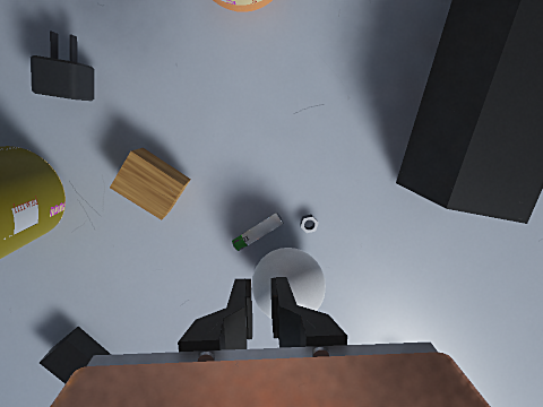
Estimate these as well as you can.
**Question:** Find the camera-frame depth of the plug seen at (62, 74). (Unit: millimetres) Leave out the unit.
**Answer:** 203

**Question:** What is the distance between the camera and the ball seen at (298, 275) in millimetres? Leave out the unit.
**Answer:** 224

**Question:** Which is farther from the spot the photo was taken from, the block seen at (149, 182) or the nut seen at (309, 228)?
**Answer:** nut

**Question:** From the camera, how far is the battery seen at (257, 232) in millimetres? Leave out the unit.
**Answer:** 256

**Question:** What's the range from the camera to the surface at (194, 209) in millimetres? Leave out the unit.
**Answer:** 259

